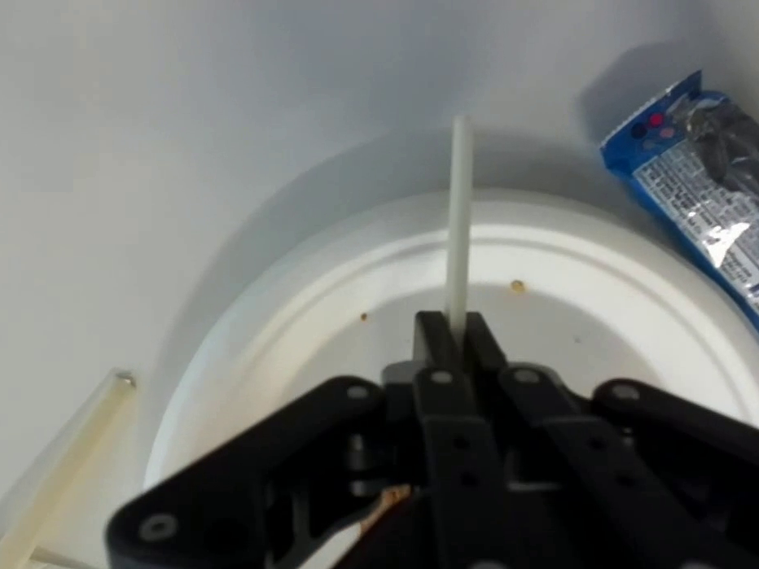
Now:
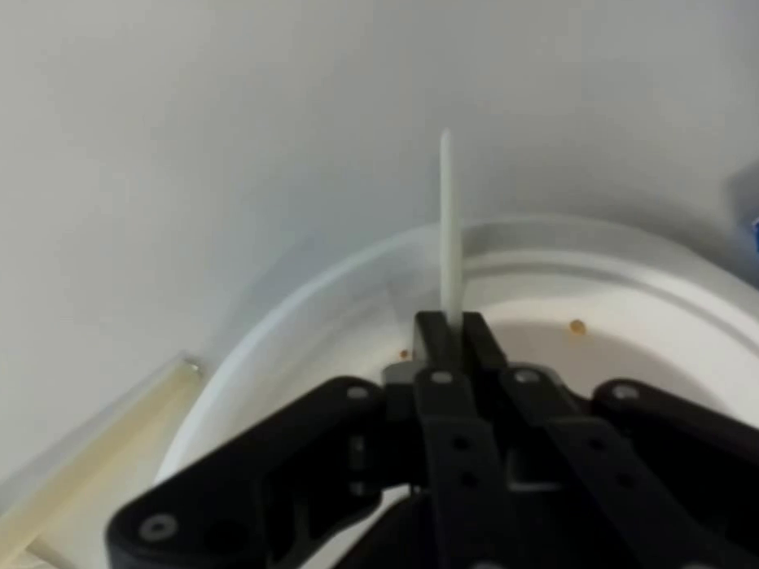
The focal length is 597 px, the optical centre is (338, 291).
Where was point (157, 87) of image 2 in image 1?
[14, 117]
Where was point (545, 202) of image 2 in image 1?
[413, 156]
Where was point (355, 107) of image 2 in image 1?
[216, 97]
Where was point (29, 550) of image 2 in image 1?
[33, 558]
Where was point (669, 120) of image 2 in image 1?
[521, 44]
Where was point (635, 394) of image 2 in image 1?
on the gripper
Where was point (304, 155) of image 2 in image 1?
[177, 158]
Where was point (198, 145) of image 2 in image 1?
[72, 170]
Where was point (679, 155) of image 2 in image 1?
[533, 80]
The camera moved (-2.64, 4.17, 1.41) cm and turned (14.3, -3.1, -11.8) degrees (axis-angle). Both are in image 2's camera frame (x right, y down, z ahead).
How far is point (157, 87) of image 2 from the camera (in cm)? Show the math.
In image 1: (14, 117)
Lens distortion: small
Corrected for the turn = (14, 117) rotated by (-14.3, 3.1, 11.8) degrees = (94, 218)
Shift in y = 218 − 87 = 131 px
Pixels from centre = 218 − 291 = -73 px
Depth = (focal length × move down − pixels from centre × move ahead) / shift = (597 × 4.17 − (-73) × 1.41) / 131 = (2489.49 − (-102.93)) / 131 = 2592.42 / 131 = 19.8 cm
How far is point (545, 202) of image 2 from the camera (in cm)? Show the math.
In image 1: (413, 156)
Lens distortion: small
Corrected for the turn = (413, 156) rotated by (-14.3, 3.1, 11.8) degrees = (455, 327)
Shift in y = 327 − 202 = 125 px
Pixels from centre = 327 − 291 = 36 px
Depth = (focal length × move down − pixels from centre × move ahead) / shift = (597 × 4.17 − 36 × 1.41) / 125 = (2489.49 − 50.76) / 125 = 2438.73 / 125 = 19.5 cm
